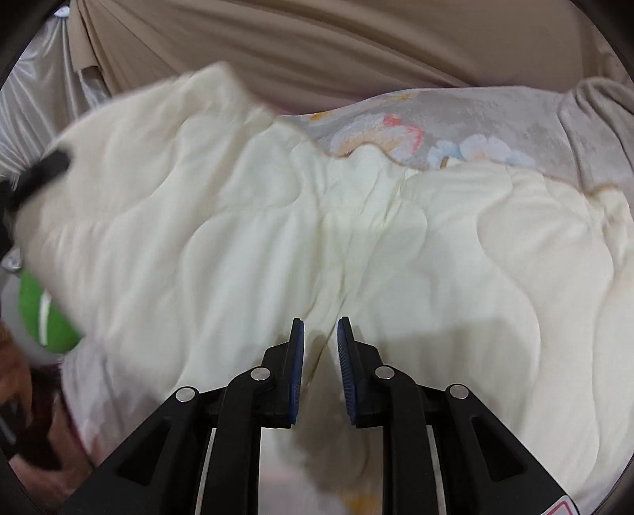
(1) Which is nearest the camera out of the point at (423, 96) and the point at (361, 379)?
Solution: The point at (361, 379).
(2) What is the distance between the camera and the point at (342, 136) (millimetres)? No need to be exact. Write numbers in words.
Solution: Three hundred ninety-eight millimetres.
(3) How far away from the viewer does the point at (379, 121) sit (millimetres)? No need to be exact. Write numbers in words.
Solution: Three hundred sixty-nine millimetres.
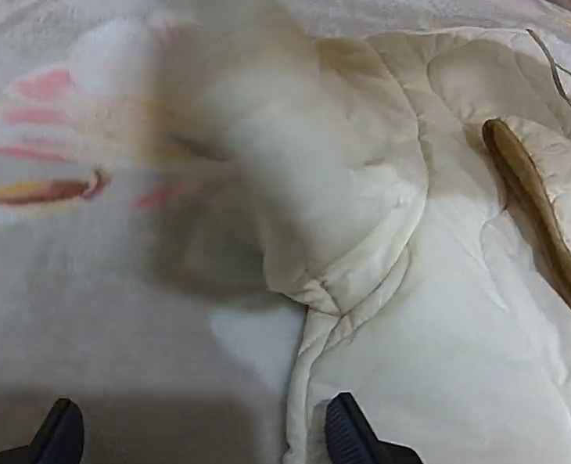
(4) Which is nearest the camera out of the point at (66, 164) and the point at (389, 310)?
Solution: The point at (389, 310).
(5) What is the distance between the camera and the point at (55, 432) (millimetres)? No need to be exact. Write numbers in words.
Solution: Eighty-seven millimetres.
(6) How far away from the viewer does the point at (437, 408) sit (millimetres)? No need to be exact. Write numbers in words.
Solution: One hundred thirty-one millimetres.
